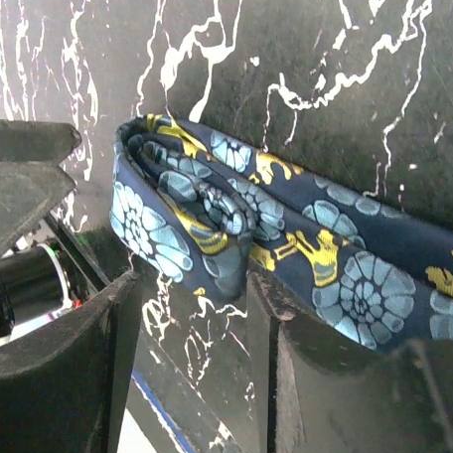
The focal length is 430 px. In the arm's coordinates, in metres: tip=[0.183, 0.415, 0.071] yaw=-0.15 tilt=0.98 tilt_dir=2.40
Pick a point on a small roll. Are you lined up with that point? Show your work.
Small roll: pixel (190, 217)
Spot straight below the gripper: (247, 259)
Error right in the image ≈ -0.020 m
Error up in the image ≈ 0.014 m
Image right, in the arm's axes = (cos(yaw), sin(yaw)) = (cos(-0.15), sin(-0.15)) = (0.989, -0.149)
Image up, in the arm's axes = (-sin(yaw), cos(yaw)) = (0.149, 0.989)
Move = error right × image right + error up × image up = -0.020 × (0.989, -0.149) + 0.014 × (0.149, 0.989) = (-0.018, 0.017) m
New position = tip + move = (0.183, 0.415) + (-0.018, 0.017) = (0.165, 0.432) m
Distance to move = √((-0.018)² + 0.017²) = 0.025 m
Lined up (within 0.02 m)? 0.025 ≥ 0.02, so no
